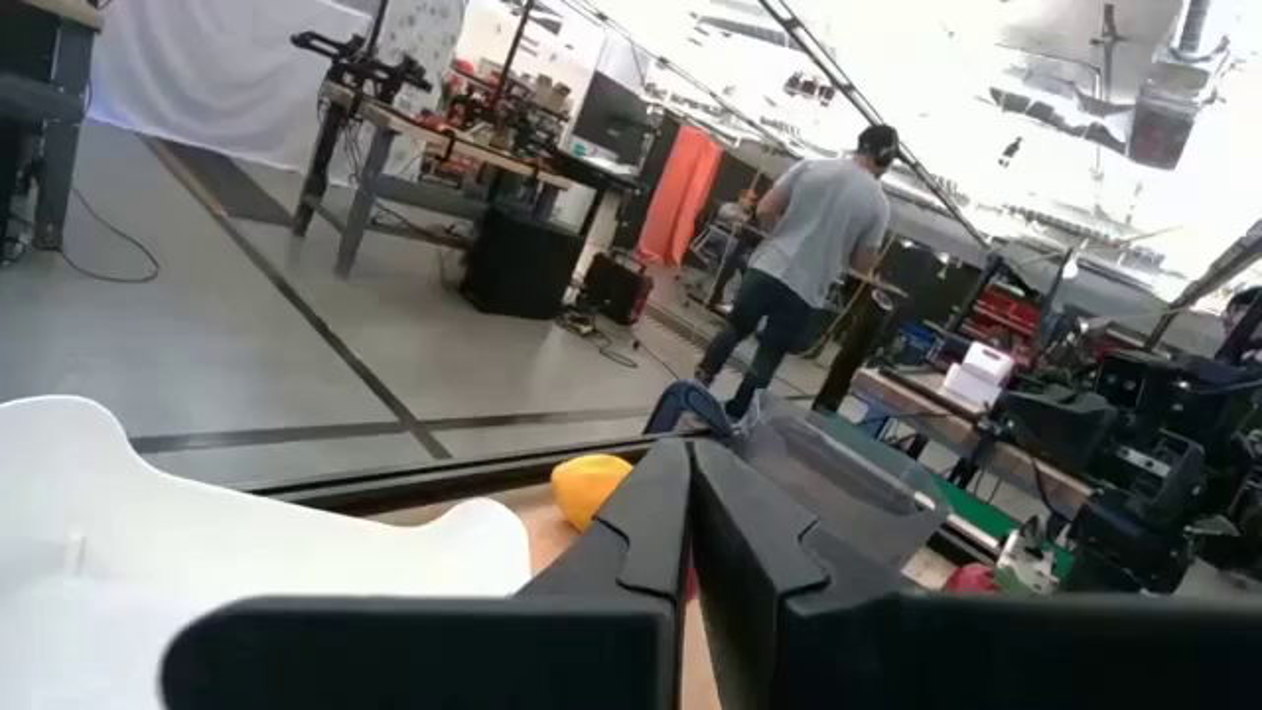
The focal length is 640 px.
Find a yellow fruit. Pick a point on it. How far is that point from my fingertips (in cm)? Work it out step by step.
Where the fingertips would meet: at (694, 472), depth ≈ 11.0 cm
Yellow fruit: at (588, 476), depth ≈ 43.2 cm
Forward = object depth − fingertip depth = 43.2 − 11.0 = 32.2 cm
Right of the fingertips ≈ -4.1 cm
Down from the fingertips ≈ 5.9 cm
Total distance = √(forward² + right² + down²) = √(32.2² + (-4.1)² + 5.9²) = 33.0 cm
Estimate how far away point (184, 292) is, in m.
2.43
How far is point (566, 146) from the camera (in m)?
4.06
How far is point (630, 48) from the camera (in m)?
4.51
